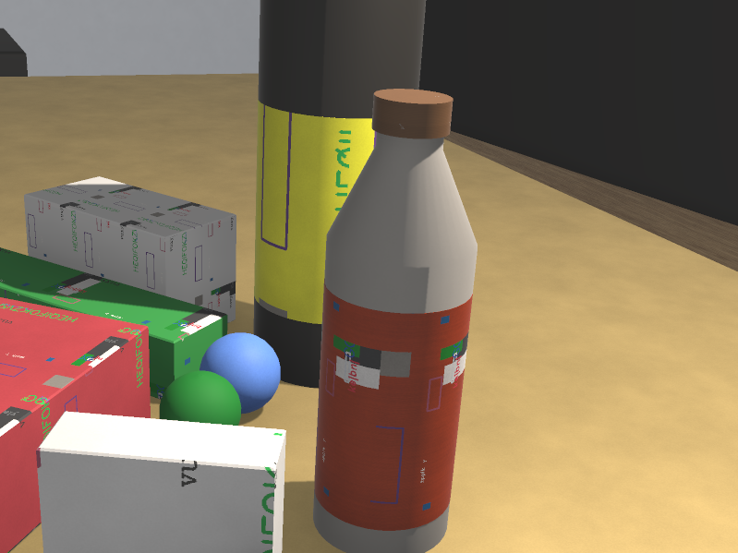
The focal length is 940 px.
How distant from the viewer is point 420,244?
1.147 ft

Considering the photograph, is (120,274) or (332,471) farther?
(120,274)

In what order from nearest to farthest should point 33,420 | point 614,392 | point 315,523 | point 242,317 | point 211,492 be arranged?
1. point 211,492
2. point 33,420
3. point 315,523
4. point 614,392
5. point 242,317

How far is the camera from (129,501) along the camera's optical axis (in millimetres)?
335

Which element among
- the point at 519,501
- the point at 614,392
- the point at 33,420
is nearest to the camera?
the point at 33,420

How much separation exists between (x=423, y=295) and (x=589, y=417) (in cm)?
21.0

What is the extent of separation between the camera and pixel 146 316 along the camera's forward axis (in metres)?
0.522

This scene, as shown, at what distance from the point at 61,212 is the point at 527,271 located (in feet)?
1.152

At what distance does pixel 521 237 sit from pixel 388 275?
482 mm

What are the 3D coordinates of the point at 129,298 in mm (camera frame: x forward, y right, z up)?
(543, -138, -13)

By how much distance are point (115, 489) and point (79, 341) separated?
0.131 m

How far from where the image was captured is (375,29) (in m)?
0.467

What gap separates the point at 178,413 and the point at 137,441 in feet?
0.352

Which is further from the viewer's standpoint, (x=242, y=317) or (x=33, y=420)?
(x=242, y=317)

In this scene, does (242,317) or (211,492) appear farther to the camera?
(242,317)

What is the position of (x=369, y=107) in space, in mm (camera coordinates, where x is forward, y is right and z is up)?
(481, 0, 86)

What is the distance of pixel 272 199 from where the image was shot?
50.9cm

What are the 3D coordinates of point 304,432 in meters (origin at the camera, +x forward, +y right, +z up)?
(0.489, -0.034, -0.081)

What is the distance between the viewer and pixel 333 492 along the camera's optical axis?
39.4 cm

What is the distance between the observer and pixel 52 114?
3.793ft

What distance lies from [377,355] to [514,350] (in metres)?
0.253

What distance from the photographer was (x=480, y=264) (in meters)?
0.745

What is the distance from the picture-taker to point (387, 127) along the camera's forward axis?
34.9cm
